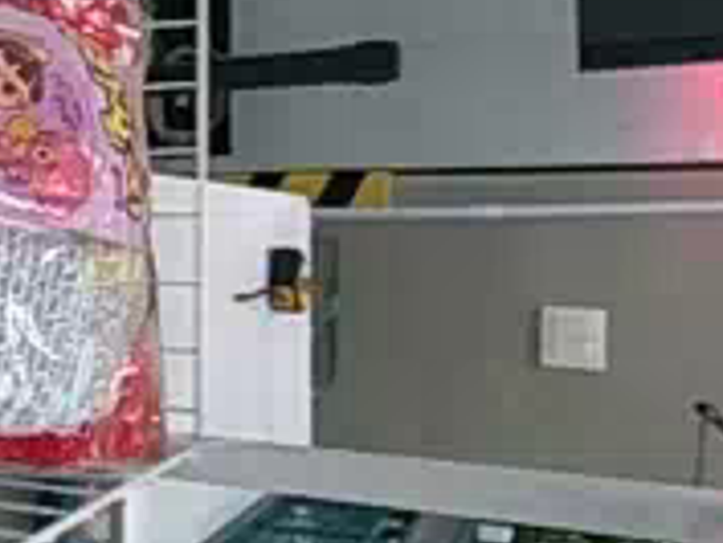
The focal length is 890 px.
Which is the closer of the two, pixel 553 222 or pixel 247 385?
pixel 247 385

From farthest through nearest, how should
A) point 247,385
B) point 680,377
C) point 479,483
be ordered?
point 680,377
point 247,385
point 479,483

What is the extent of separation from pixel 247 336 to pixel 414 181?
1034 millimetres

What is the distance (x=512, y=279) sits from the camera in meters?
1.949

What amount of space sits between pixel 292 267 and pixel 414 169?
0.931 m

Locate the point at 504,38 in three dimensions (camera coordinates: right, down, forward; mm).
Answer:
(294, -493, 1924)

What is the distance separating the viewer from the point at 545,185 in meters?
1.961

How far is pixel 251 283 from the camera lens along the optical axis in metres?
1.059

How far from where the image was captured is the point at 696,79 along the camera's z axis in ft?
6.117

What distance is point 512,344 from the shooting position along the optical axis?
194.7 centimetres

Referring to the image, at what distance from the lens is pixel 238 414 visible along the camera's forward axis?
1.053 m

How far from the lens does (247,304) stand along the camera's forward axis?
1.058 meters

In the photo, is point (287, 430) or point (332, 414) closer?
point (287, 430)

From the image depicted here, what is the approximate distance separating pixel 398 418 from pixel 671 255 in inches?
25.23

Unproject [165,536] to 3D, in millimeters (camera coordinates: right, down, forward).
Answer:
(-195, 262, 880)

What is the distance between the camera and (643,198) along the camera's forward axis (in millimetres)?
1919

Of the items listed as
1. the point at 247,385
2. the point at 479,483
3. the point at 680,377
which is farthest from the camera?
the point at 680,377

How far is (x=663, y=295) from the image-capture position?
188.3 centimetres

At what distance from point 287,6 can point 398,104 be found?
34.1 cm

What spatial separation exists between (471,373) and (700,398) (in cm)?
42.2

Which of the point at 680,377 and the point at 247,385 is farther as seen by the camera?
the point at 680,377

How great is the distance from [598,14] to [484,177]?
29.21 inches

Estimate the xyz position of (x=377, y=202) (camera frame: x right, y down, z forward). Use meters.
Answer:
(0.029, -0.154, 1.978)
